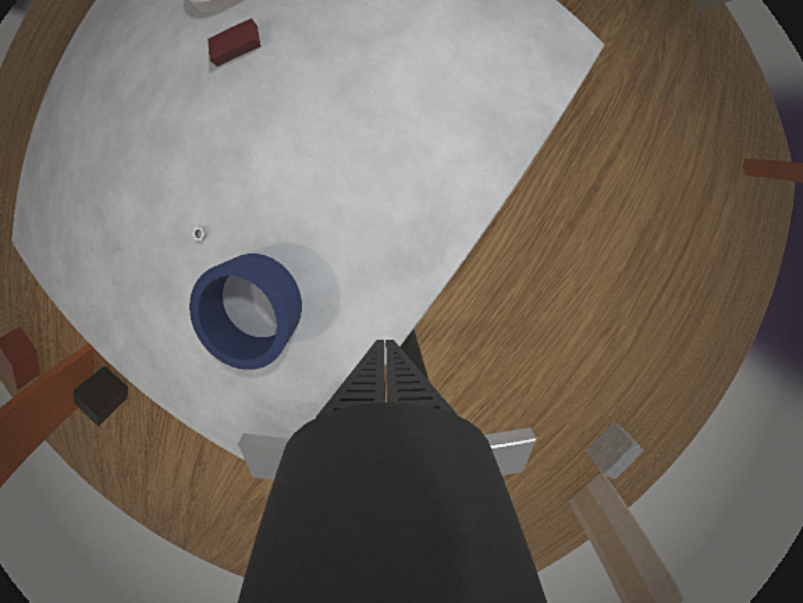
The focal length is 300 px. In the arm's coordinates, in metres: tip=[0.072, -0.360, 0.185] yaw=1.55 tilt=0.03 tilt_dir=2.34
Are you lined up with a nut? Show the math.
Nut: pixel (196, 233)
Where the gripper would land: (381, 283)
Gap right in the image: about -0.181 m
Gap up in the image: about 0.056 m
Image right, in the arm's axes = (cos(yaw), sin(yaw)) = (cos(1.55), sin(1.55)) = (0.021, 1.000)
Image up, in the arm's axes = (-sin(yaw), cos(yaw)) = (-1.000, 0.021)
Move = gap right * image right + gap up * image up = -0.181 * (0.021, 1.000) + 0.056 * (-1.000, 0.021) = (-0.060, -0.180) m
New position = tip + move = (0.072, -0.360) + (-0.060, -0.180) = (0.012, -0.540) m
Distance to move = sqrt((-0.060)^2 + (-0.180)^2) = 0.190 m
Lined up (within 0.02 m)? 0.190 >= 0.02, so no
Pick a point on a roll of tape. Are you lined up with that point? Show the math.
Roll of tape: pixel (221, 325)
Where the gripper would land: (381, 283)
Gap right in the image: about -0.156 m
Gap up in the image: about -0.033 m
Image right, in the arm's axes = (cos(yaw), sin(yaw)) = (cos(1.55), sin(1.55)) = (0.021, 1.000)
Image up, in the arm's axes = (-sin(yaw), cos(yaw)) = (-1.000, 0.021)
Move = gap right * image right + gap up * image up = -0.156 * (0.021, 1.000) + (-0.033) * (-1.000, 0.021) = (0.030, -0.157) m
New position = tip + move = (0.072, -0.360) + (0.030, -0.157) = (0.102, -0.517) m
Distance to move = sqrt(0.030^2 + (-0.157)^2) = 0.160 m
Lined up (within 0.02 m)? 0.160 >= 0.02, so no
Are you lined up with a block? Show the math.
Block: pixel (234, 42)
Where the gripper would land: (381, 283)
Gap right in the image: about -0.136 m
Gap up in the image: about 0.242 m
Image right, in the arm's axes = (cos(yaw), sin(yaw)) = (cos(1.55), sin(1.55)) = (0.021, 1.000)
Image up, in the arm's axes = (-sin(yaw), cos(yaw)) = (-1.000, 0.021)
Move = gap right * image right + gap up * image up = -0.136 * (0.021, 1.000) + 0.242 * (-1.000, 0.021) = (-0.245, -0.131) m
New position = tip + move = (0.072, -0.360) + (-0.245, -0.131) = (-0.173, -0.491) m
Distance to move = sqrt((-0.245)^2 + (-0.131)^2) = 0.278 m
Lined up (within 0.02 m)? 0.278 >= 0.02, so no
